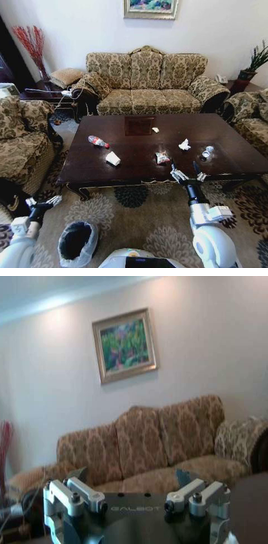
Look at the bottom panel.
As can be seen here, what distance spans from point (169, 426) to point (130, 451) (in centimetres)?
50.6

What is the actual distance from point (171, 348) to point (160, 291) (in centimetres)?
63.0

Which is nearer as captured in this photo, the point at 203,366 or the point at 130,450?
the point at 130,450

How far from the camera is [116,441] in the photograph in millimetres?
2188

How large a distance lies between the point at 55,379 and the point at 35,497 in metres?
1.34

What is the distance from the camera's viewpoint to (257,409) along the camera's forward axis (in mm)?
2533

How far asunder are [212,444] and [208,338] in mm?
1122

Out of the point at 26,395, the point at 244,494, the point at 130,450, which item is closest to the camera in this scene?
the point at 244,494

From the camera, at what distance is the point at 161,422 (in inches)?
87.41

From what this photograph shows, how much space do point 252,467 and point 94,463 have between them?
1527mm

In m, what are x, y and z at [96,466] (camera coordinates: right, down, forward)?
(-0.433, 0.489, 2.075)

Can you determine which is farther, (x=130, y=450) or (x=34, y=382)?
(x=34, y=382)

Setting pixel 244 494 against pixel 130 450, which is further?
pixel 130 450

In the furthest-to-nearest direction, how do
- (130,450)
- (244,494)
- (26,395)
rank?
(26,395) > (130,450) > (244,494)

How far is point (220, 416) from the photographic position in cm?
217.1

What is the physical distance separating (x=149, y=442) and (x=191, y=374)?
96.4cm

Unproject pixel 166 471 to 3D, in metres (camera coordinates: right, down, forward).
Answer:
(0.331, 0.470, 1.880)

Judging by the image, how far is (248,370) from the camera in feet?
8.38

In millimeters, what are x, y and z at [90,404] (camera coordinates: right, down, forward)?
(-605, -60, 2462)

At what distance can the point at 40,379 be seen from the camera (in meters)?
2.45

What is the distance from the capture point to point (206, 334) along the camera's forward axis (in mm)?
2557

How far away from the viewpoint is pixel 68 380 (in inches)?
96.99

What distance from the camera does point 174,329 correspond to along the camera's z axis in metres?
2.55
